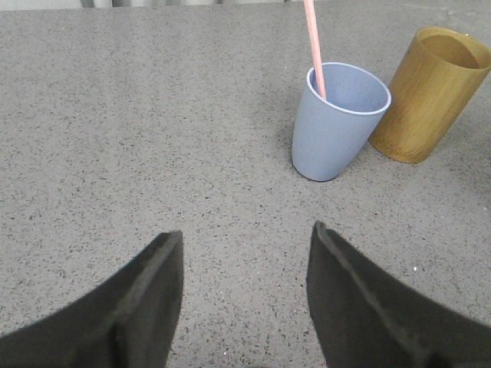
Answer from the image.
Operator: width of the cup seen at <334, 123>? In centimeters, please.
Robot: 7.2 centimeters
Operator: how long is the thing, the cup seen at <334, 123>
In centimeters, please.
Robot: 11.8 centimeters
Operator: Depth of the cup seen at <334, 123> from the viewer? In centimeters, please.
Robot: 32.9 centimeters
